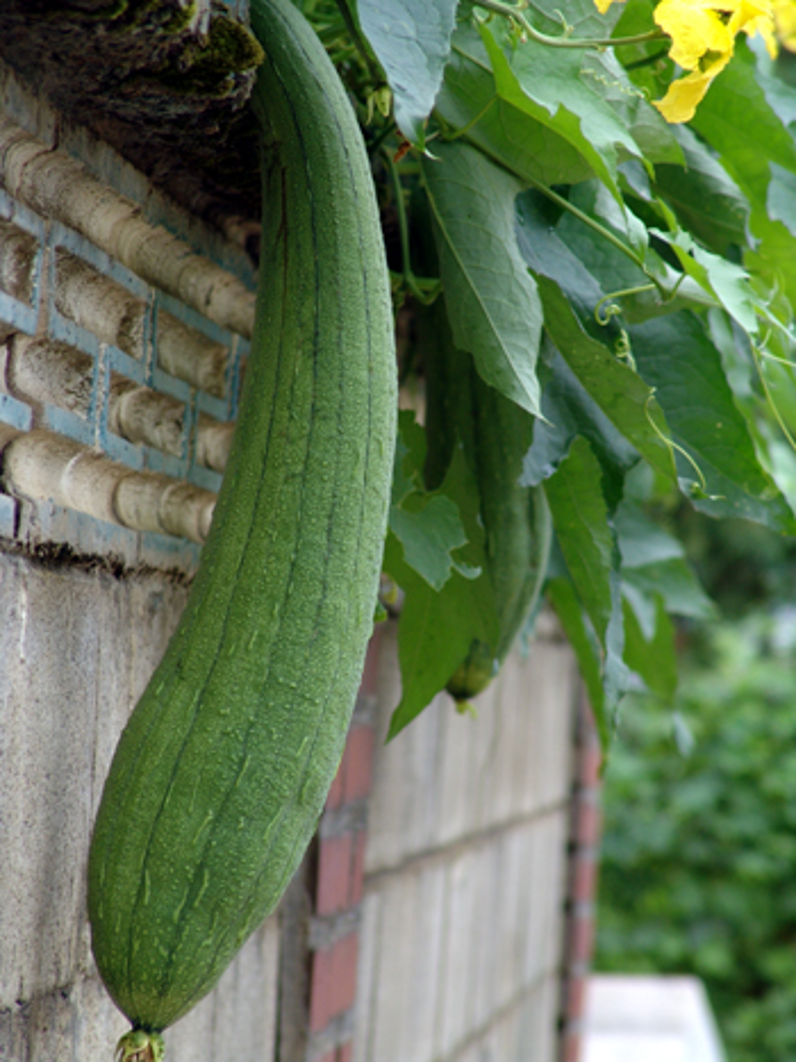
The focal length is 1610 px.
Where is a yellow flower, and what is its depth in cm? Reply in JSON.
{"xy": [687, 94], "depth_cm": 84.3}
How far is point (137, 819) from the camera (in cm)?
75.5
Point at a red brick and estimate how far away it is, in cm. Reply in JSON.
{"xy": [333, 981], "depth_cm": 117.4}
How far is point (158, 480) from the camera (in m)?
0.934
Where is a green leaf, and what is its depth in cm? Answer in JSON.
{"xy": [442, 608], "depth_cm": 100.5}
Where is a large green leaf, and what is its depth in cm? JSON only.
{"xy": [587, 578], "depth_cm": 96.5}
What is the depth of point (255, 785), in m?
0.755
